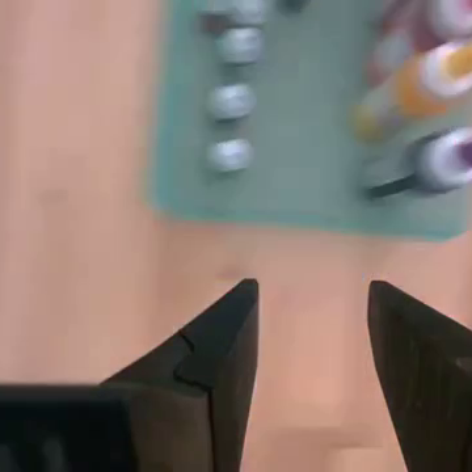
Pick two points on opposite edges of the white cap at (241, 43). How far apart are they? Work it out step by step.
Actual size ≈ 2.0 cm
Edges: (241, 28), (241, 63)
Size in the image = 63 - 28 = 35 px
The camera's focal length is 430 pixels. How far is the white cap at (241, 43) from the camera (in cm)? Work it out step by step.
Depth = focal length * actual size / size in the image = 430 * 2.0 / 35 = 24.6 cm
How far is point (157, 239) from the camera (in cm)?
27.6
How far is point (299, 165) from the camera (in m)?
0.30
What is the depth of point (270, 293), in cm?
29.1
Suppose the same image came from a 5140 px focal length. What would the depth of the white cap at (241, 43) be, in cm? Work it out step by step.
Depth = focal length * actual size / size in the image = 5140 * 2.0 / 35 = 293.7 cm
